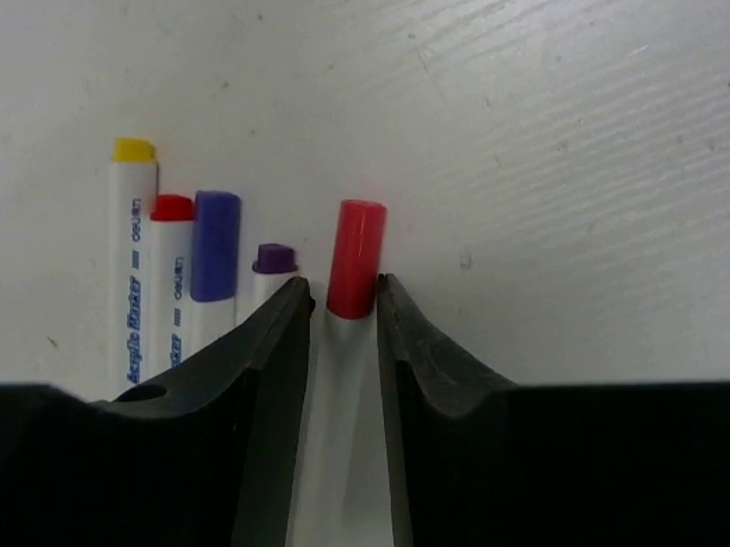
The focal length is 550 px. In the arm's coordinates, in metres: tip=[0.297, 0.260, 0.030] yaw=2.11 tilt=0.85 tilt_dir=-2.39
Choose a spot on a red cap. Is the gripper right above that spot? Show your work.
Red cap: at (362, 218)
Where the gripper would land: (343, 287)
Gap right in the image ≈ 0.006 m
Gap up in the image ≈ 0.018 m
Image right, in the arm's axes = (cos(yaw), sin(yaw)) = (cos(2.11), sin(2.11)) = (-0.513, 0.858)
Image up, in the arm's axes = (-sin(yaw), cos(yaw)) = (-0.858, -0.513)
Move = gap right · image right + gap up · image up = 0.006 · (-0.513, 0.858) + 0.018 · (-0.858, -0.513) = (-0.019, -0.004) m
Target = tip + move = (0.297, 0.260) + (-0.019, -0.004) = (0.278, 0.256) m
Distance to move = √((-0.019)² + (-0.004)²) = 0.019 m
Lined up (within 0.02 m)? 0.019 < 0.02, so yes
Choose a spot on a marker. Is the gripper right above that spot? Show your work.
Marker: at (131, 166)
Where the gripper would land: (343, 287)
Gap right in the image ≈ -0.060 m
Gap up in the image ≈ 0.034 m
Image right, in the arm's axes = (cos(yaw), sin(yaw)) = (cos(2.11), sin(2.11)) = (-0.513, 0.858)
Image up, in the arm's axes = (-sin(yaw), cos(yaw)) = (-0.858, -0.513)
Move = gap right · image right + gap up · image up = -0.060 · (-0.513, 0.858) + 0.034 · (-0.858, -0.513) = (0.002, -0.069) m
Target = tip + move = (0.297, 0.260) + (0.002, -0.069) = (0.299, 0.191) m
Distance to move = √(0.002² + (-0.069)²) = 0.069 m
Lined up (within 0.02 m)? 0.069 ≥ 0.02, so no
